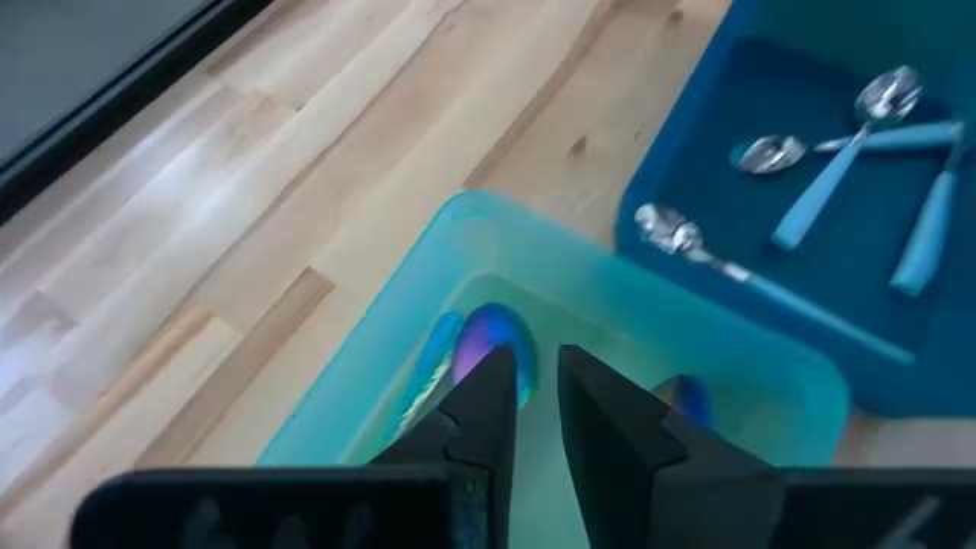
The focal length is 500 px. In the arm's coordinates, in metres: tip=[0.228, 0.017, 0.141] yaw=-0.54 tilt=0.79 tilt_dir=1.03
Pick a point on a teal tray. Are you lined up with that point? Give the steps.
Teal tray: at (366, 398)
Going straight down, the gripper lands at: (514, 448)
Gap right in the picture ~ -0.076 m
Gap up in the picture ~ 0.024 m
Picture right, in the arm's axes = (cos(yaw), sin(yaw)) = (cos(-0.54), sin(-0.54)) = (0.858, -0.514)
Picture up, in the arm's axes = (-sin(yaw), cos(yaw)) = (0.514, 0.858)
Move = gap right * picture right + gap up * picture up = -0.076 * (0.858, -0.514) + 0.024 * (0.514, 0.858) = (-0.053, 0.060) m
New position = tip + move = (0.228, 0.017) + (-0.053, 0.060) = (0.175, 0.077) m
Length of the move = sqrt((-0.053)**2 + 0.060**2) = 0.080 m
Lined up (within 0.02 m)? 0.080 >= 0.02, so no
